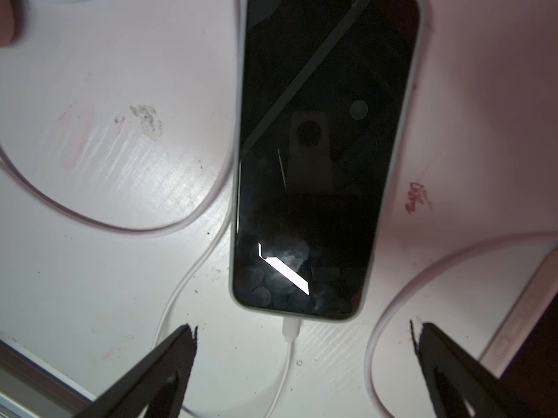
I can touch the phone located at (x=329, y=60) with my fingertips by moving 1.0 cm to the right, 9.5 cm up and 5.1 cm forward.
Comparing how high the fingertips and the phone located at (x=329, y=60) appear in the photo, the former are lower.
